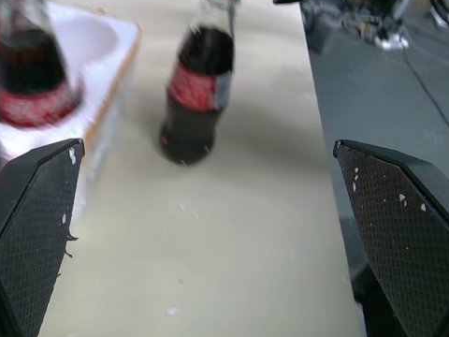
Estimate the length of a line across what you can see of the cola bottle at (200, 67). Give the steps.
Physical size ≈ 4.5 cm
Endpoints: (176, 64), (232, 73)
Size in pixels = √((232 - 176)² + (73 - 64)²) = 57 px
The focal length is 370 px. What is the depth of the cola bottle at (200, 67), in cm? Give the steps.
Distance = focal length · physical size / size in pixels = 370 · 4.5 / 57 = 29.2 cm
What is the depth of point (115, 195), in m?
0.31
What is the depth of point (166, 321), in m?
0.25
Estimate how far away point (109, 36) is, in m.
0.32
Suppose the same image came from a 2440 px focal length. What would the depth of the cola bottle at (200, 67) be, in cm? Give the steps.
Distance = focal length · physical size / size in pixels = 2440 · 4.5 / 57 = 192.6 cm
